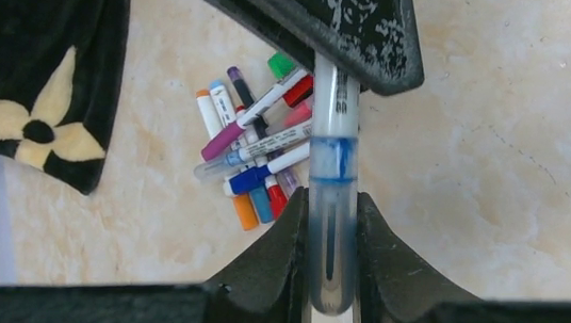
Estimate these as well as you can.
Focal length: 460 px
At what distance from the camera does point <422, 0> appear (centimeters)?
29.0 cm.
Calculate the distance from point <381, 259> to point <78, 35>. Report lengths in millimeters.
457 mm.
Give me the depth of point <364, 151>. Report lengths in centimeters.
31.1 cm.
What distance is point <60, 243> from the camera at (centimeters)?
51.0 cm.
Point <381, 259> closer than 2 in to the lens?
No.
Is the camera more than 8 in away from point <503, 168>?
Yes.
